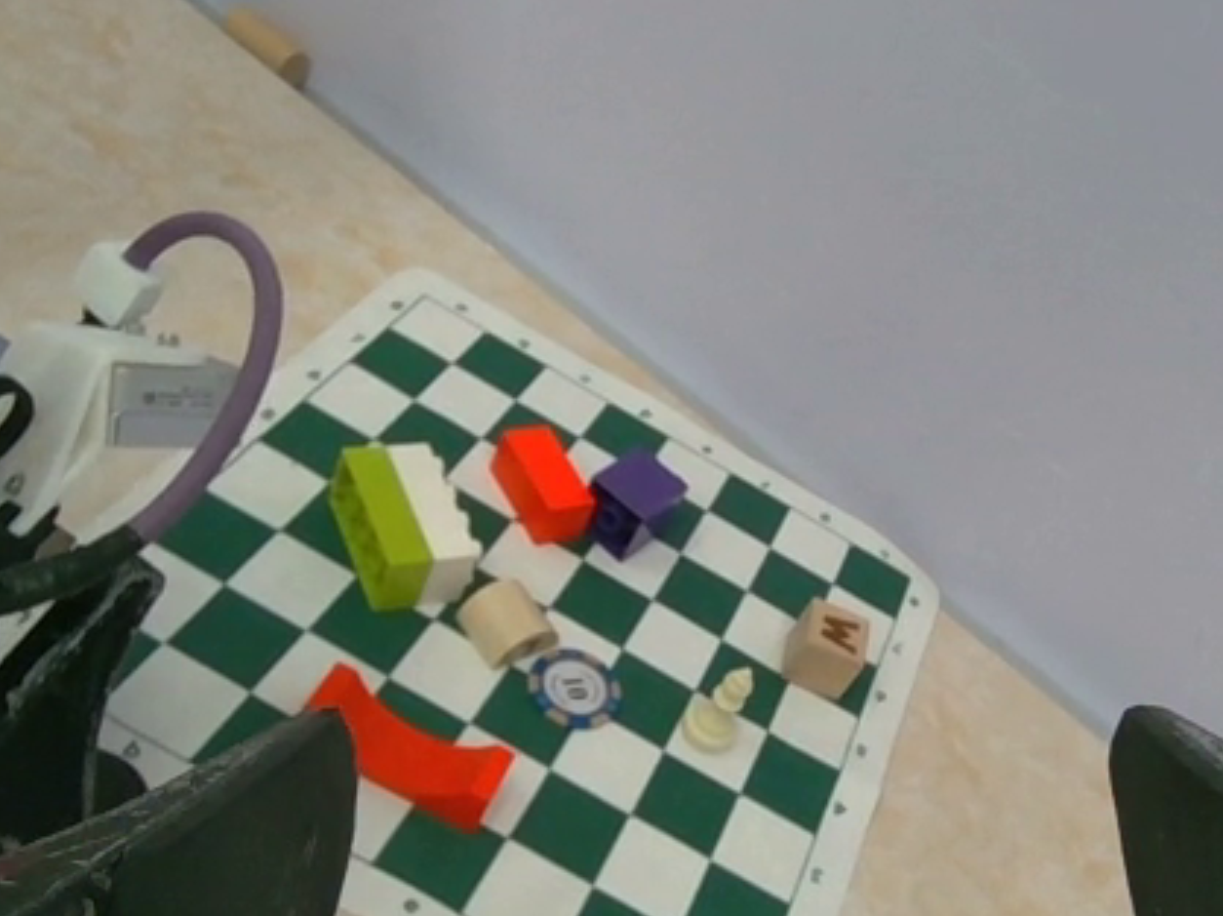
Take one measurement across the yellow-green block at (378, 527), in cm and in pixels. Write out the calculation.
True size ~ 7.2 cm
Edge pixels: (349, 448), (409, 607)
Size in the image = sqrt((409 - 349)**2 + (607 - 448)**2) = 170 px
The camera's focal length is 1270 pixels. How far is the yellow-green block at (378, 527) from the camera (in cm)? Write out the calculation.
Distance from the camera = focal length * true size / size in the image = 1270 * 7.2 / 170 = 53.8 cm
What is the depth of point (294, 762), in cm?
12.8
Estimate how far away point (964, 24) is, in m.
0.56
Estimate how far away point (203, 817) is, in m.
0.11
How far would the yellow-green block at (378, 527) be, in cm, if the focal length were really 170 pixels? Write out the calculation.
Distance from the camera = focal length * true size / size in the image = 170 * 7.2 / 170 = 7.2 cm
